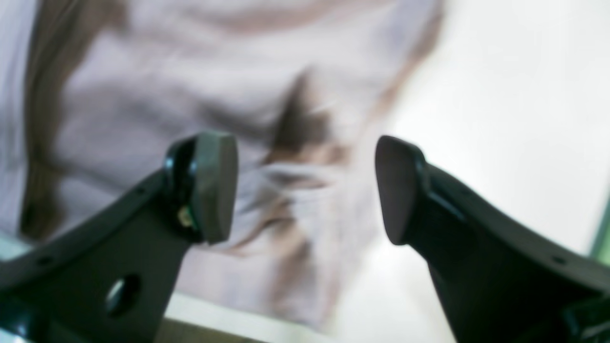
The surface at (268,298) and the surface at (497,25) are 25 centimetres apart.
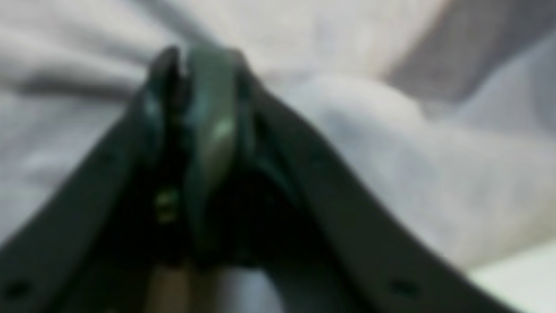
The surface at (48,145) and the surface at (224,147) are 5 centimetres apart.
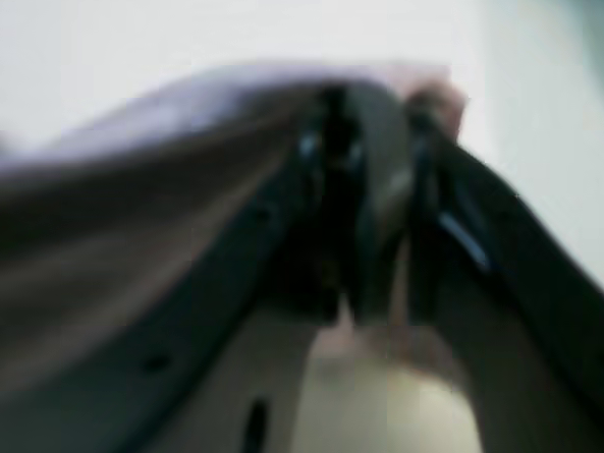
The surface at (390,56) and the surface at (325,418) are 25 centimetres apart.
